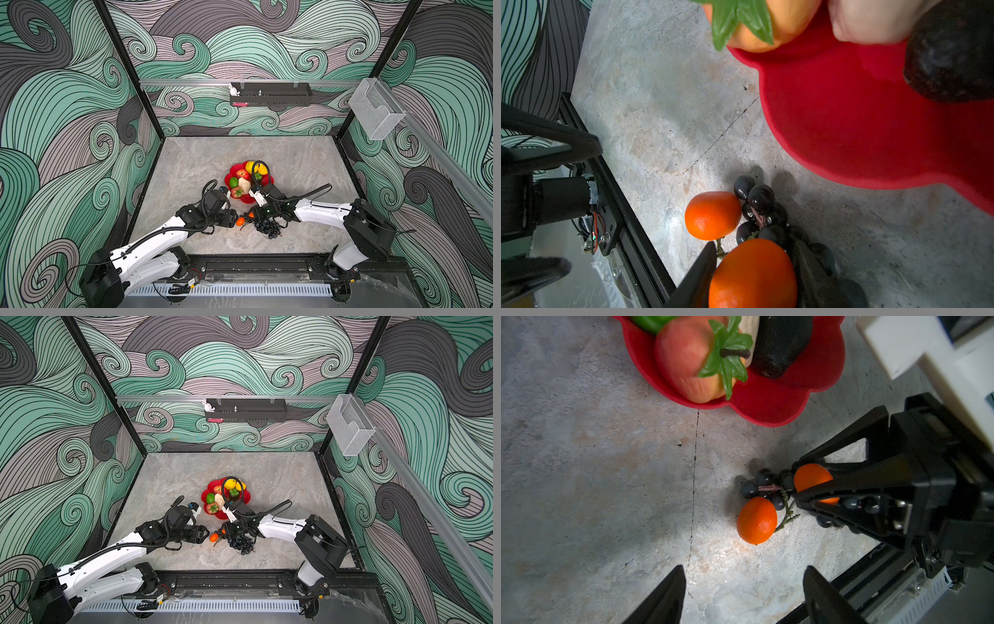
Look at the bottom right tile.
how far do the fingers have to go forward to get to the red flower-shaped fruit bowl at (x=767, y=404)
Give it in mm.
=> About 121 millimeters.
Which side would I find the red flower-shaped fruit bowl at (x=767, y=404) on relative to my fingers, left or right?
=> Right.
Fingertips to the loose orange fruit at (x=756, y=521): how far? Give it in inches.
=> About 2.5 inches.
